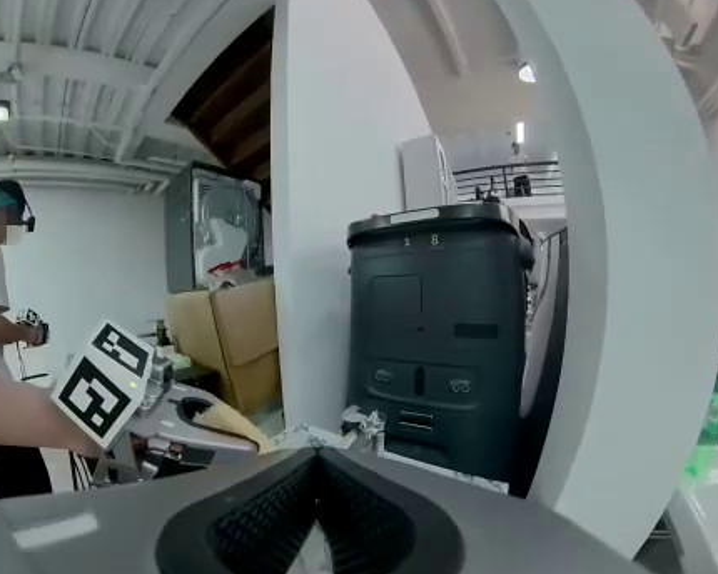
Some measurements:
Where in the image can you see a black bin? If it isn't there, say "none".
(436, 329)
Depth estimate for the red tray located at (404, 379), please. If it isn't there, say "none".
none
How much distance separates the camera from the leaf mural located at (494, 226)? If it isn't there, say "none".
none
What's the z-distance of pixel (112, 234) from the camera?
~7.0 ft
